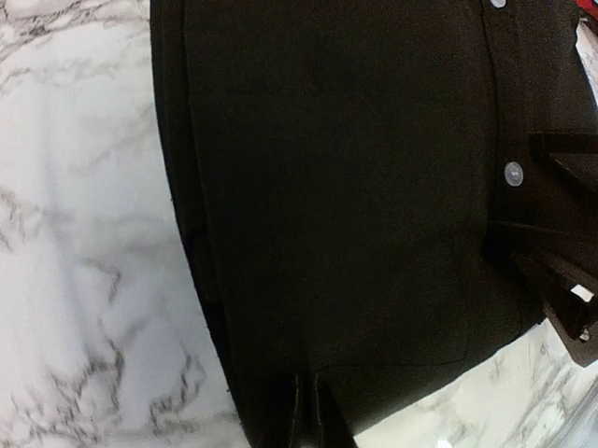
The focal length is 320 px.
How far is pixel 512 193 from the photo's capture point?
0.435 feet

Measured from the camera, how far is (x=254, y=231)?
0.319 ft

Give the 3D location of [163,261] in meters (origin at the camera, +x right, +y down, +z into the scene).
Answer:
(-0.044, 0.010, 0.091)

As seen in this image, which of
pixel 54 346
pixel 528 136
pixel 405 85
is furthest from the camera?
pixel 528 136

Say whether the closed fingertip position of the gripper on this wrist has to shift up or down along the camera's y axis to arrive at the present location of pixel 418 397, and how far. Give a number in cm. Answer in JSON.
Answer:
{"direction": "down", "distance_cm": 2.2}

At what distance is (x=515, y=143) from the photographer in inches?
5.23

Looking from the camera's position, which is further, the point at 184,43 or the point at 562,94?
the point at 562,94

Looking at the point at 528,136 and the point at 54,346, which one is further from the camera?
the point at 528,136

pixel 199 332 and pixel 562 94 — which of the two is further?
pixel 562 94

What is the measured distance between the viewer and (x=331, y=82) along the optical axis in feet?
0.33

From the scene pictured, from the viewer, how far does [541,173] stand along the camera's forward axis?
0.13m

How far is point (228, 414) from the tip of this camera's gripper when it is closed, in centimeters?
3.1

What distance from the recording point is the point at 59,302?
0.258ft

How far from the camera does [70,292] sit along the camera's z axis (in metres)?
0.08

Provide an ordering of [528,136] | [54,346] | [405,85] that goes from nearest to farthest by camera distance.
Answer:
[54,346], [405,85], [528,136]

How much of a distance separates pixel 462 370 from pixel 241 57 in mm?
161

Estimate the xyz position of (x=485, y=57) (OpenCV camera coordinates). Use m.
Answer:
(0.090, -0.087, 0.124)

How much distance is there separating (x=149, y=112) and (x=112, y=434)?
113 mm

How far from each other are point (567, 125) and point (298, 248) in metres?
0.19

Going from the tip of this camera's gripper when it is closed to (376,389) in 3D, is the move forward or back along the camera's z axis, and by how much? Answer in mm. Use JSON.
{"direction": "forward", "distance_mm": 19}

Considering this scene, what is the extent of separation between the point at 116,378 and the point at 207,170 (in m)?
0.08

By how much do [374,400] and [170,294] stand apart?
8.7 centimetres

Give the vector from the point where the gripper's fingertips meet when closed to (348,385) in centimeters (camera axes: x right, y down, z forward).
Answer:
(1.6, 0.6, 1.6)

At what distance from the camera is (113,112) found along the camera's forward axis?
0.09 m

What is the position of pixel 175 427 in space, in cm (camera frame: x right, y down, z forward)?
(-4.6, 7.0, 9.0)

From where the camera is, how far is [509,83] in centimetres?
13.1

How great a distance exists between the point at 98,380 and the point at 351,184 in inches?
4.35
